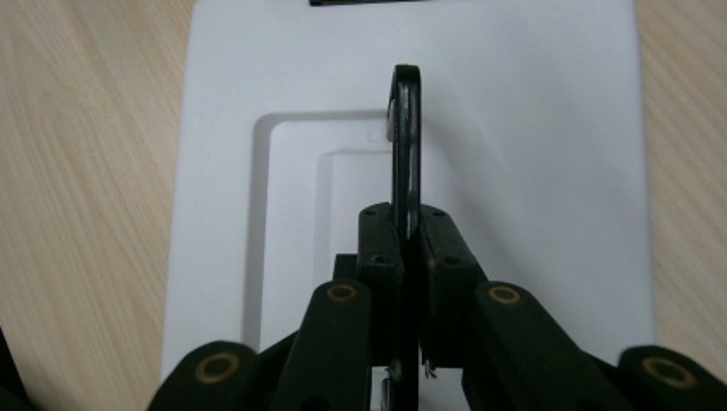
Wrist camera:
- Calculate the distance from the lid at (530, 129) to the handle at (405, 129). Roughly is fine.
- 9 centimetres
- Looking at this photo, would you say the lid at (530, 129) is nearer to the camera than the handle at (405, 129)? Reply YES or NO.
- NO
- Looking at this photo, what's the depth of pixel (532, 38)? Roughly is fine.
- 16 centimetres
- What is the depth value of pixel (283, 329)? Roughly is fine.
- 16 centimetres
